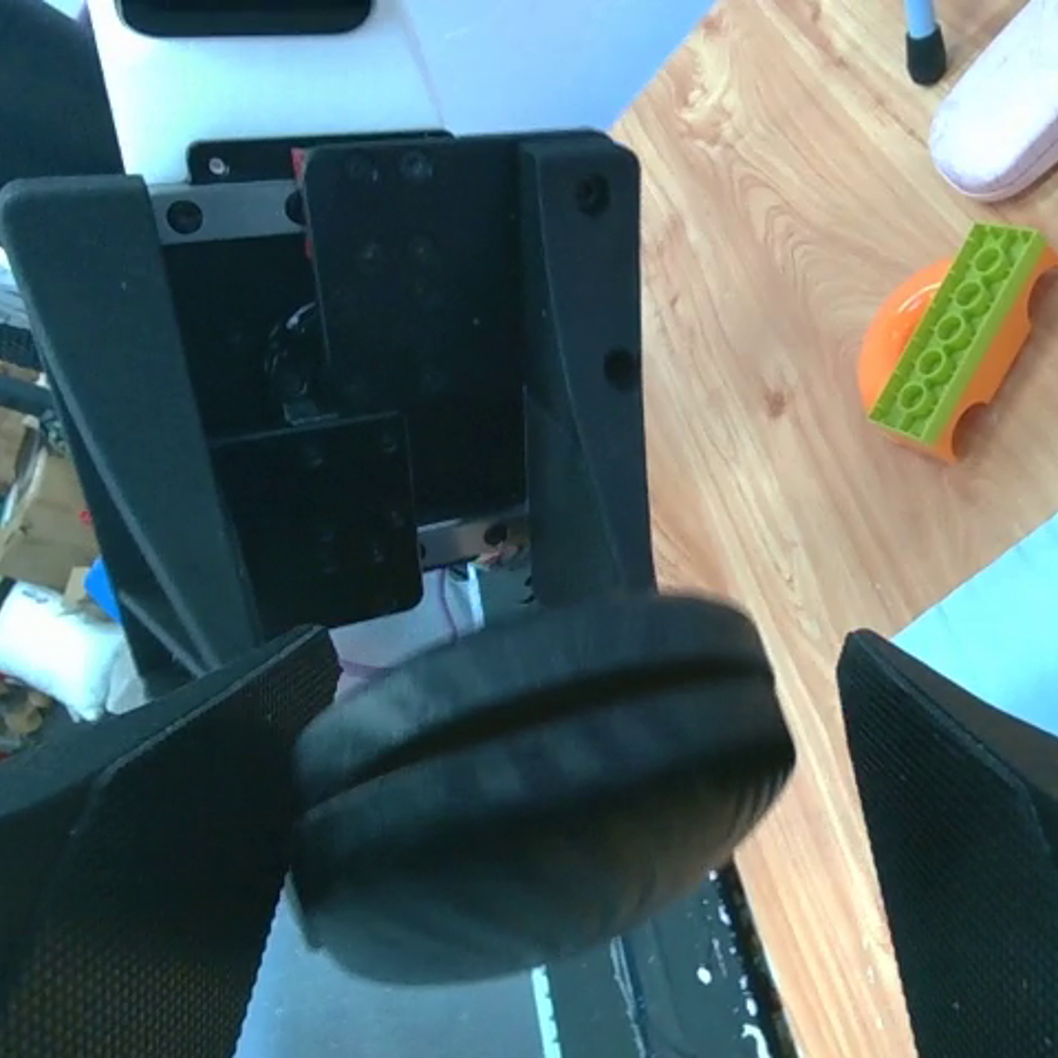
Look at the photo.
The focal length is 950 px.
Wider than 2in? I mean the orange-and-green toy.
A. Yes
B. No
A. Yes
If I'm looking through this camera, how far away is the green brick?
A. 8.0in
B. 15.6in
B. 15.6in
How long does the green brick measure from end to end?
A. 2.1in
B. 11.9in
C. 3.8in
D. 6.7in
C. 3.8in
